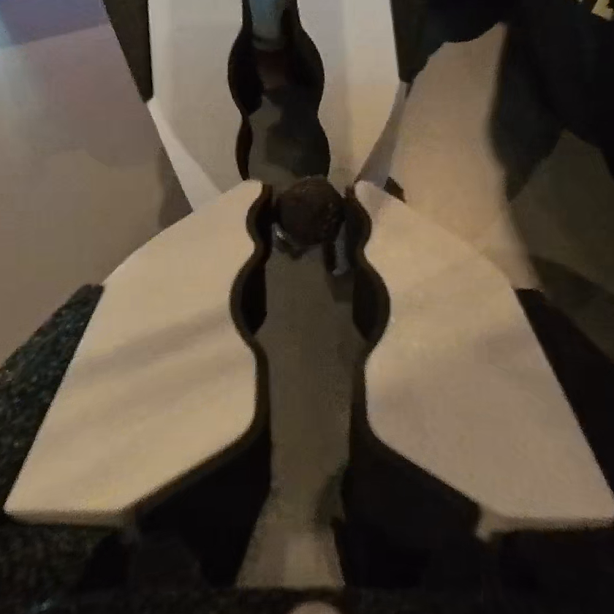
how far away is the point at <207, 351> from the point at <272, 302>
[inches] Best guess: 4.5 inches.
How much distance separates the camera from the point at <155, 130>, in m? Maybe 0.252 meters.
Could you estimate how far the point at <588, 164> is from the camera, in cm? Estimated at 20.8 centimeters.
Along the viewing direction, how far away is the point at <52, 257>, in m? 0.223 meters, roughly.
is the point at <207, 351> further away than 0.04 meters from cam yes
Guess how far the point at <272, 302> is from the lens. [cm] Roughly 19.8 centimeters.
